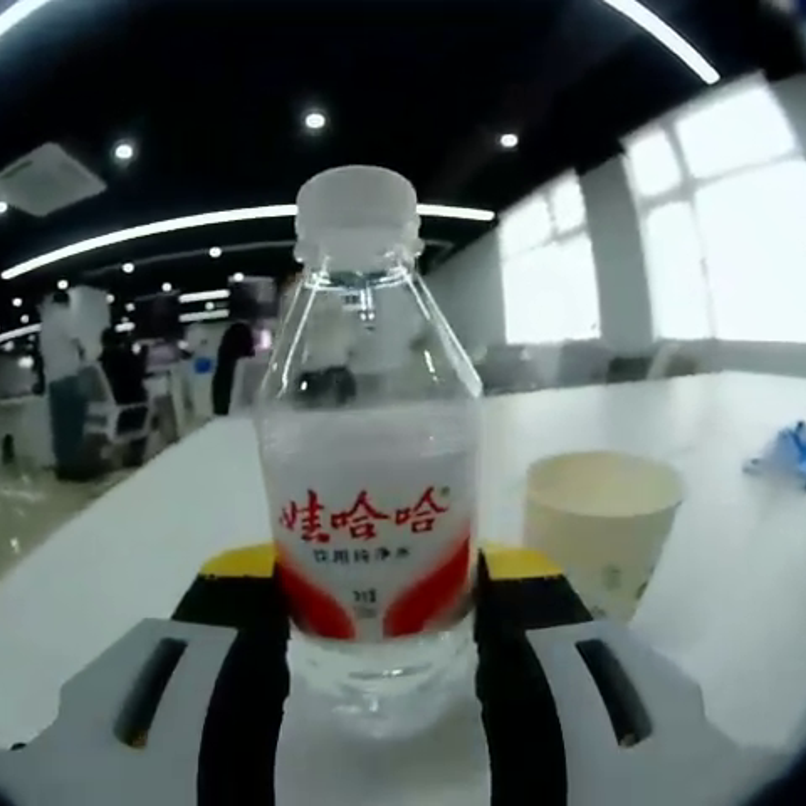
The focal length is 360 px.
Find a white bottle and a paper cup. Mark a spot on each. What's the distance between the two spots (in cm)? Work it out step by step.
White bottle: pixel (368, 395), depth ≈ 7.3 cm
Paper cup: pixel (588, 516), depth ≈ 9.2 cm
Gap across the image ≈ 7.7 cm
Depth gap = 9.2 - 7.3 = 1.9 cm
Total distance = sqrt(gap across the image^2 + depth gap^2) = sqrt(7.7^2 + 1.9^2) = 7.9 cm
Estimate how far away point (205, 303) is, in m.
5.134
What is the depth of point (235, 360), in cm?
204.5
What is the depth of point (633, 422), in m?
0.494
